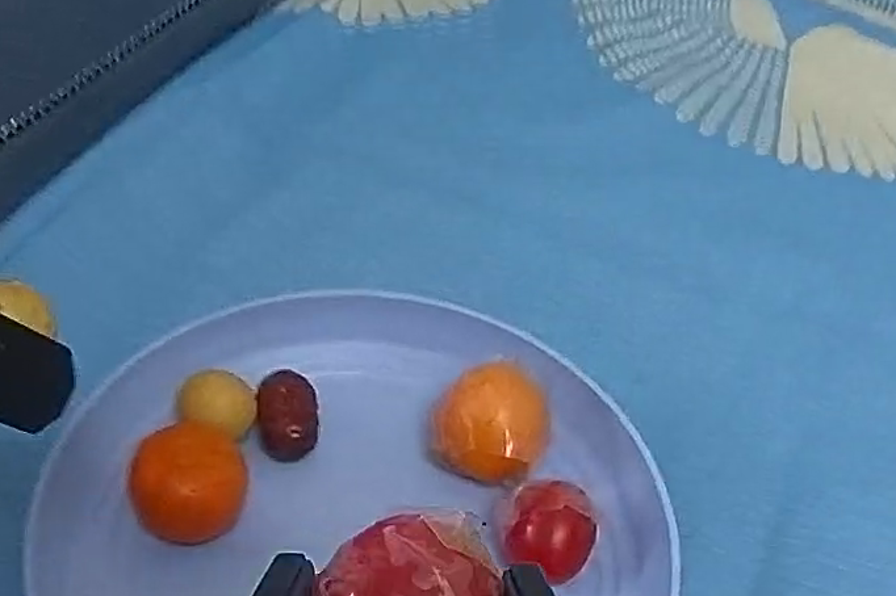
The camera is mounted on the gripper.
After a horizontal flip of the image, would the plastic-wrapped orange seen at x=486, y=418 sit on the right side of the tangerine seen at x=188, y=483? no
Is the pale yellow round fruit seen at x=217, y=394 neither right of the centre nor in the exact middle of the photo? yes
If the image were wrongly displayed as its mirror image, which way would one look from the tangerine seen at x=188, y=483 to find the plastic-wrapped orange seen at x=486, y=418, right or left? left
